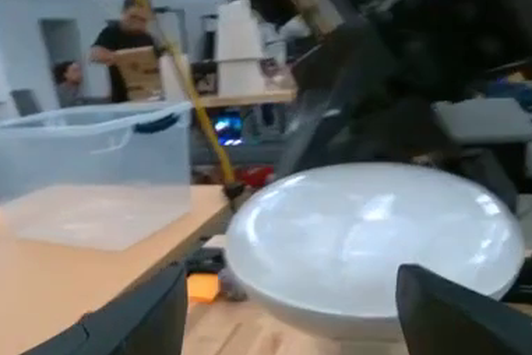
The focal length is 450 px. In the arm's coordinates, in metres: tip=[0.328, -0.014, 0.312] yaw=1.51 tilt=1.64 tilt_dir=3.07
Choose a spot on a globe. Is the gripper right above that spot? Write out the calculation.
Globe: at (372, 241)
Where the gripper would land: below the picture
Error right in the picture ≈ 0.026 m
Error up in the picture ≈ 0.032 m
Picture right, in the arm's axes = (cos(yaw), sin(yaw)) = (cos(1.51), sin(1.51)) = (0.061, 0.998)
Picture up, in the arm's axes = (-sin(yaw), cos(yaw)) = (-0.998, 0.061)
Move = error right · picture right + error up · picture up = 0.026 · (0.061, 0.998) + 0.032 · (-0.998, 0.061) = (-0.030, 0.028) m
Goal = tip + move = (0.328, -0.014) + (-0.030, 0.028) = (0.298, 0.014) m
Distance to move = √((-0.030)² + 0.028²) = 0.041 m
Lined up (within 0.02 m)? 0.041 ≥ 0.02, so no
